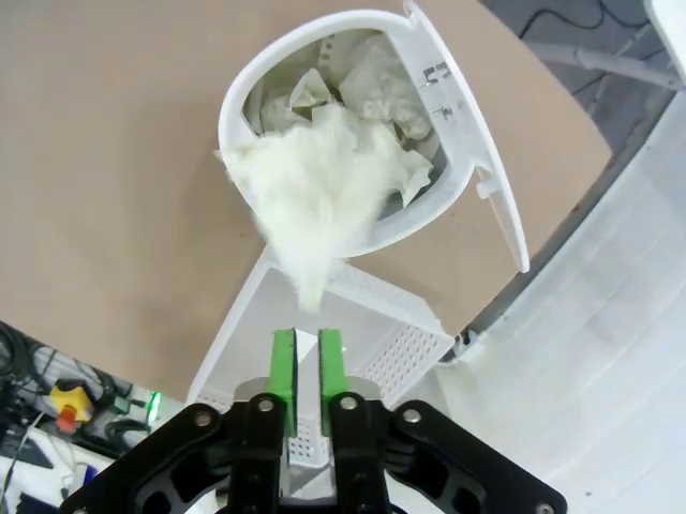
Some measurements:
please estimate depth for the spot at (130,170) Approximately 0.317 m.
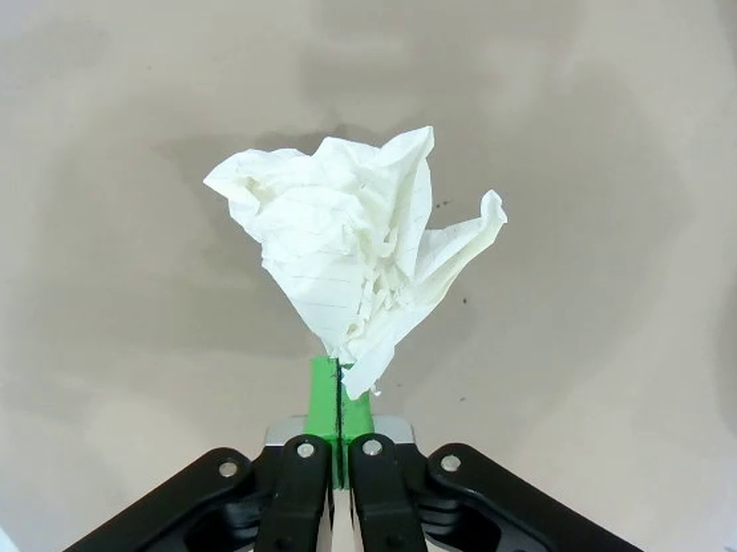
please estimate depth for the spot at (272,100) Approximately 0.147 m.
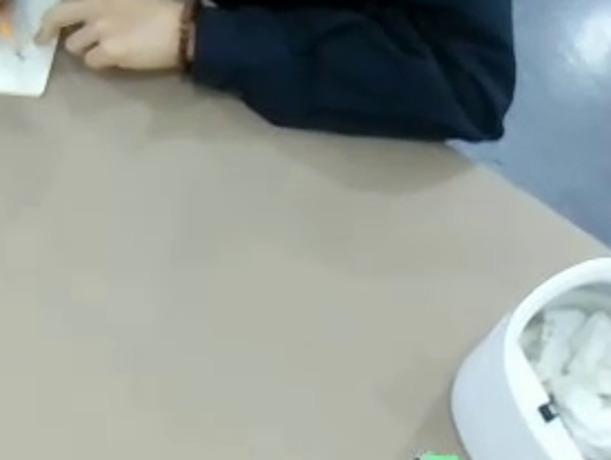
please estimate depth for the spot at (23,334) Approximately 0.575 m.
